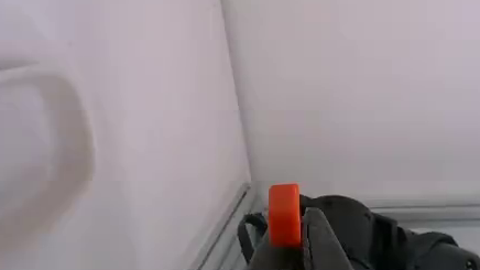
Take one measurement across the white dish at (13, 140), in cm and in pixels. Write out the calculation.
Actual span ≈ 15.1 cm
Edge pixels: (13, 69), (13, 247)
Span in pixels = 247 - 69 = 178 px
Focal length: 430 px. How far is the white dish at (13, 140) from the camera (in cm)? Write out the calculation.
Distance = focal length * actual span / span in pixels = 430 * 15.1 / 178 = 36.5 cm
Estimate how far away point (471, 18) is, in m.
0.867
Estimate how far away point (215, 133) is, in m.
0.863
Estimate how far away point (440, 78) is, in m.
0.907
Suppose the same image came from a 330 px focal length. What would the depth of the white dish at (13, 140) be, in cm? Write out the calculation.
Distance = focal length * actual span / span in pixels = 330 * 15.1 / 178 = 28.0 cm
